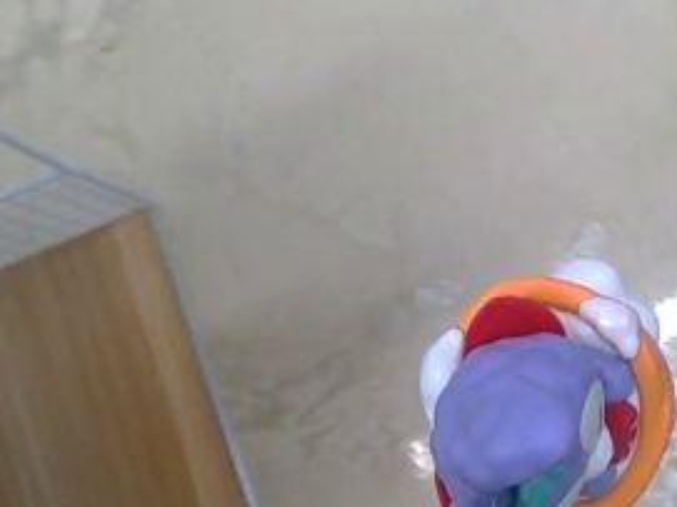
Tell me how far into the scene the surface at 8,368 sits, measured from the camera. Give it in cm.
54.0
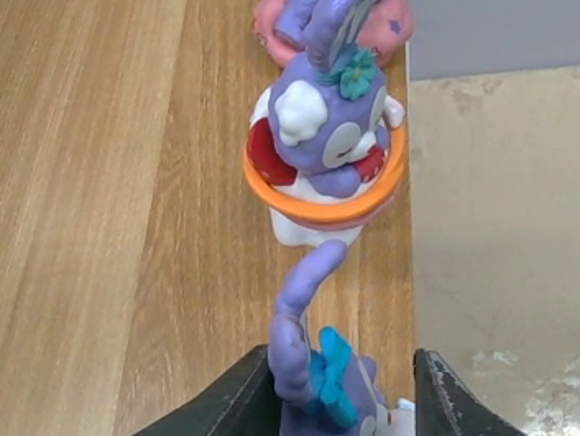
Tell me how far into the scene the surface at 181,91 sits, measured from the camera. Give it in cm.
26.7
